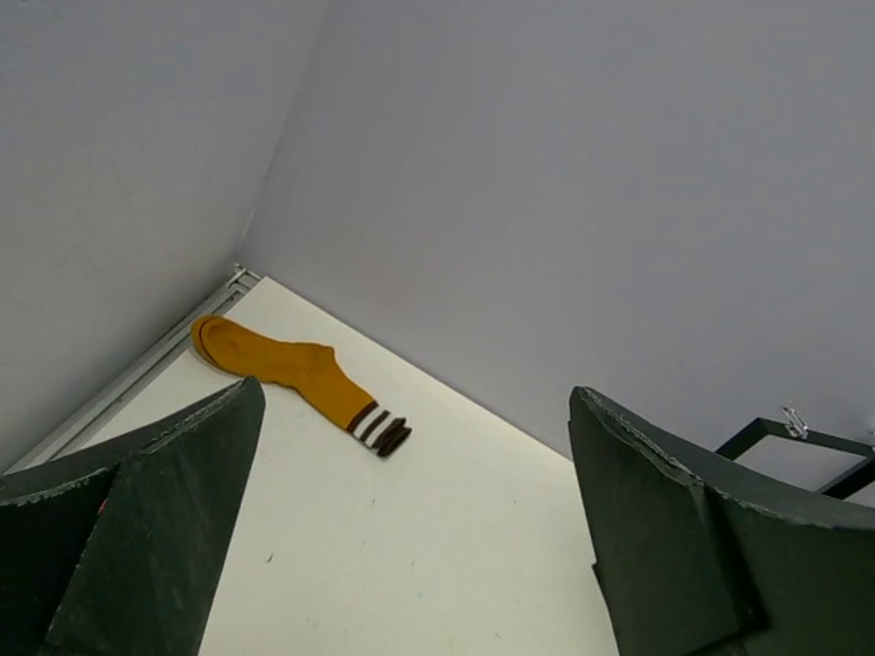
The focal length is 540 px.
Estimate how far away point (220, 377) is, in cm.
67.4
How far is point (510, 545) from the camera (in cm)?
71.5
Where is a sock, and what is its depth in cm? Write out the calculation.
Pixel: (305, 368)
Edges: (201, 317), (410, 431)
Apparent span = sqrt((410 - 201)^2 + (431 - 317)^2) = 238 px
Physical span: about 31.6 cm
Depth = focal length * physical span / apparent span = 540 * 31.6 / 238 = 71.7 cm
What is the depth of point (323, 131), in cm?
70.6
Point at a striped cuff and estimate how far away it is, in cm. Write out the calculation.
Pixel: (375, 427)
Edges: (361, 411), (399, 444)
Apparent span = sqrt((399 - 361)^2 + (444 - 411)^2) = 50 px
Physical span: about 7.0 cm
Depth = focal length * physical span / apparent span = 540 * 7.0 / 50 = 75.6 cm
